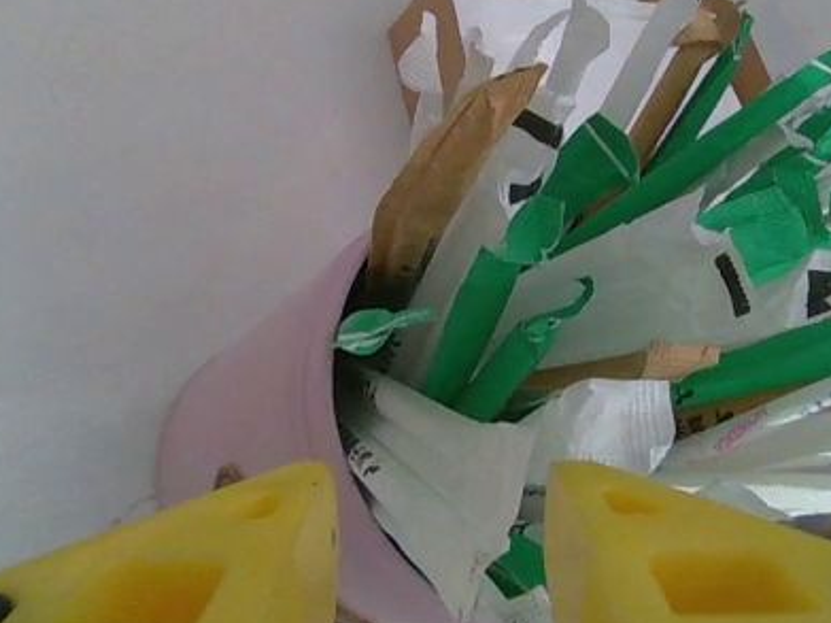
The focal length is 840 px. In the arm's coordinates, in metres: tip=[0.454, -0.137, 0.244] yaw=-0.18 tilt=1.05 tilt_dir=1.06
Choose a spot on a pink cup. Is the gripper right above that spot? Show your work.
Pink cup: pixel (253, 411)
Going straight down, the gripper lands at: (105, 607)
Gap right in the picture ≈ 0.012 m
Gap up in the picture ≈ 0.040 m
Picture right, in the arm's axes = (cos(yaw), sin(yaw)) = (cos(-0.18), sin(-0.18)) = (0.984, -0.179)
Picture up, in the arm's axes = (-sin(yaw), cos(yaw)) = (0.179, 0.984)
Move = gap right * picture right + gap up * picture up = 0.012 * (0.984, -0.179) + 0.040 * (0.179, 0.984) = (0.019, 0.037) m
New position = tip + move = (0.454, -0.137) + (0.019, 0.037) = (0.473, -0.100) m
Distance to move = sqrt(0.019^2 + 0.037^2) = 0.042 m
Lined up (within 0.02 m)? 0.042 >= 0.02, so no
